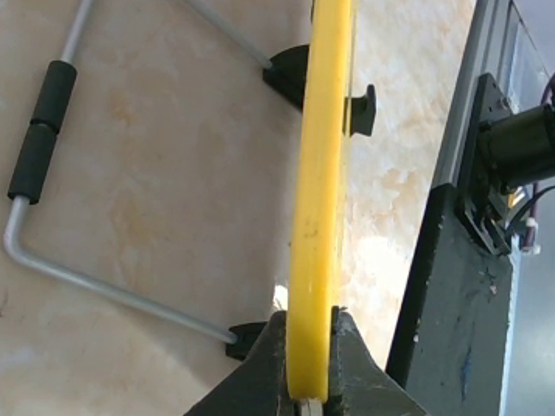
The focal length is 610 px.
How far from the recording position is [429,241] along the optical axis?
1.427ft

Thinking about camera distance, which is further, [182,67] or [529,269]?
[529,269]

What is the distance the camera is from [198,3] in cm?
30.2

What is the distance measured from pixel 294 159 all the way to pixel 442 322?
16.6 cm

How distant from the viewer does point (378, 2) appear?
18.27 inches

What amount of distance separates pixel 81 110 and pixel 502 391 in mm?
376

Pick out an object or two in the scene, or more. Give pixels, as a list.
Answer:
- bent wire stand (42, 135)

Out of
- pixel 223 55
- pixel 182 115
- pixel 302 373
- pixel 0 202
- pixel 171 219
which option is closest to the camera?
pixel 302 373

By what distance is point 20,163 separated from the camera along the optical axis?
0.207 m

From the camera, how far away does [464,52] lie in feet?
1.927

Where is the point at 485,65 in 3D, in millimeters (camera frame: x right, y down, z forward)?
(213, -145, 619)

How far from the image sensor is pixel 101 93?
0.246 m

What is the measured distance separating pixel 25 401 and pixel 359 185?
0.240m

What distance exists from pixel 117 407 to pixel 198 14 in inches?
7.37

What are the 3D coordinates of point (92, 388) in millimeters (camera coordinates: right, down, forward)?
(-64, 63, 209)

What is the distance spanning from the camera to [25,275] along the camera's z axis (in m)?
0.203

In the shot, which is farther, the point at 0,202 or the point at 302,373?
the point at 0,202

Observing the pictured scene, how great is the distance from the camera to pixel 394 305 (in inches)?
14.74
